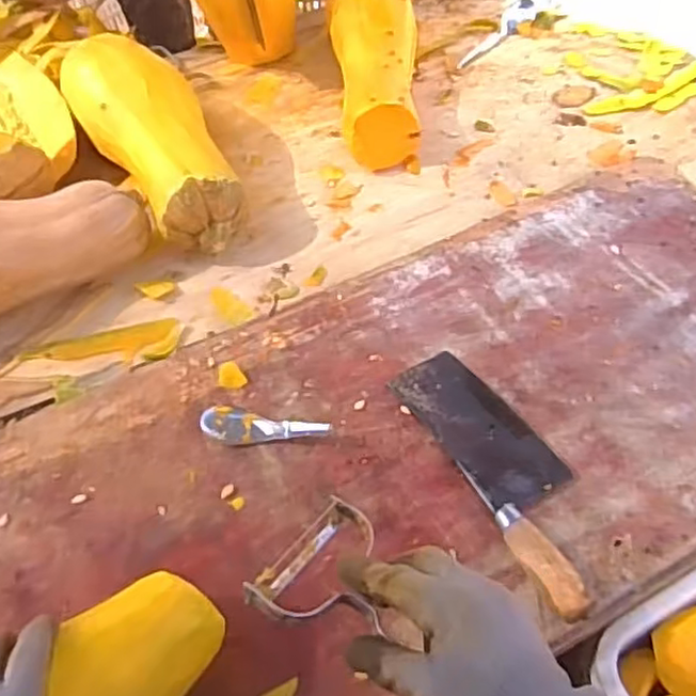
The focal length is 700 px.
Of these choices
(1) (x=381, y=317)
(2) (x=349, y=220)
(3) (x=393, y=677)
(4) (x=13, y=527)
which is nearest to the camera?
(3) (x=393, y=677)

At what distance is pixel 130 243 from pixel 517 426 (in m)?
0.462

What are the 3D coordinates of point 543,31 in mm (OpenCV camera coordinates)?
(304, -490, 1068)

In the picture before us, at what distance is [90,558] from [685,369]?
56.0cm

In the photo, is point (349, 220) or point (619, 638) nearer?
point (619, 638)

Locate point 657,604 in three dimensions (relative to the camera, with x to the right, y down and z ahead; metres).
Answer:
(0.247, 0.204, 0.554)

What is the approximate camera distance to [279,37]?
3.430 feet

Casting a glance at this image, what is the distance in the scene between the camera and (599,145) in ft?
2.926

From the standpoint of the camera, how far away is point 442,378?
0.675m

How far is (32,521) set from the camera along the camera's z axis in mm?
612

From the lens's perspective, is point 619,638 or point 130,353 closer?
point 619,638

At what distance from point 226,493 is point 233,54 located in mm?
740

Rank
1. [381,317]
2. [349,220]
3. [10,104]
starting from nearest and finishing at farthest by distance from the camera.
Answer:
1. [381,317]
2. [349,220]
3. [10,104]

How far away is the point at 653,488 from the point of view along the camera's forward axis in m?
0.594

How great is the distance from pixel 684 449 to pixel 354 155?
0.513 meters

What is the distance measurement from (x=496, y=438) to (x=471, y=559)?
112 millimetres

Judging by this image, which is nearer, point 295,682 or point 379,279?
point 295,682

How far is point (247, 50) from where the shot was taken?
104.6 cm

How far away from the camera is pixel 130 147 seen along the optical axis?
81.4cm

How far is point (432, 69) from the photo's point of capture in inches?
40.26

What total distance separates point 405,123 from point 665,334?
1.306 ft

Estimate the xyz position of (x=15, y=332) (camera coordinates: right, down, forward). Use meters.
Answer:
(-0.362, -0.017, 0.787)

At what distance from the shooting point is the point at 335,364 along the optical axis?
69.3cm
